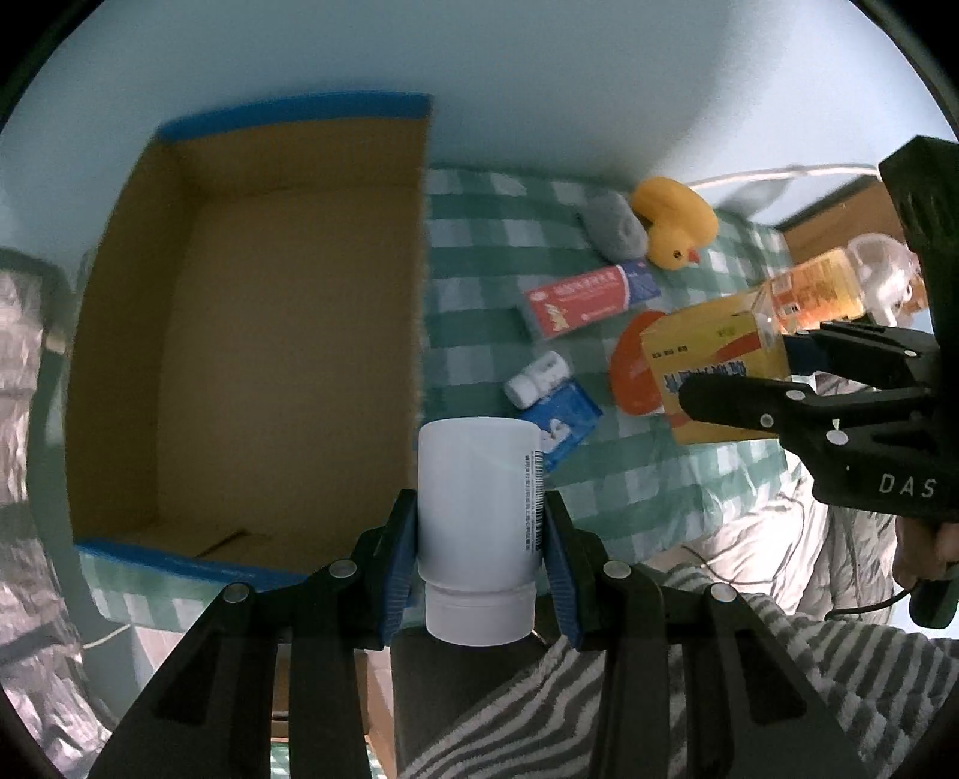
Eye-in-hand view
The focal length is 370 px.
Q: If the picture were flipped upside down, would the white plastic bottle at <476, 527> be above the small white bottle at <537, 379>?
A: yes
Q: Would the white plastic bottle at <476, 527> need a longer hook than the small white bottle at <537, 379> to pull it in to the camera?
A: no
Q: If they were exactly equal in size, which would fill less of the frame: the blue packet at <560, 422> or the white plastic bottle at <476, 527>?
A: the blue packet
